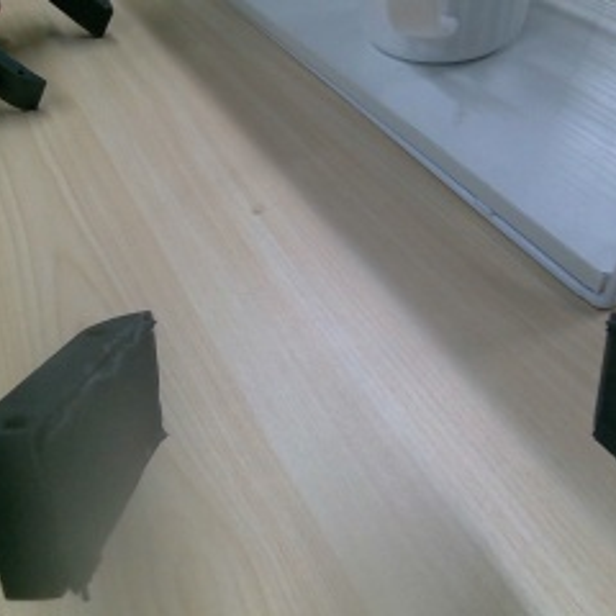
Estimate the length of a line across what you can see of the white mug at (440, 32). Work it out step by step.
Actual span ≈ 7.1 cm
Endpoints: (368, 32), (519, 32)
Apparent span = 519 - 368 = 151 px
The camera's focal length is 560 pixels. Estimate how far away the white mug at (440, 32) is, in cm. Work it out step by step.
Distance from the camera = focal length * actual span / apparent span = 560 * 7.1 / 151 = 26.3 cm
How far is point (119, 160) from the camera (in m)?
0.266
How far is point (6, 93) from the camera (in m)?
0.286
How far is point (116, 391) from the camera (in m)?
0.083
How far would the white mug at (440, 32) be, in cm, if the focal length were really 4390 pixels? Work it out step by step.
Distance from the camera = focal length * actual span / apparent span = 4390 * 7.1 / 151 = 206.4 cm
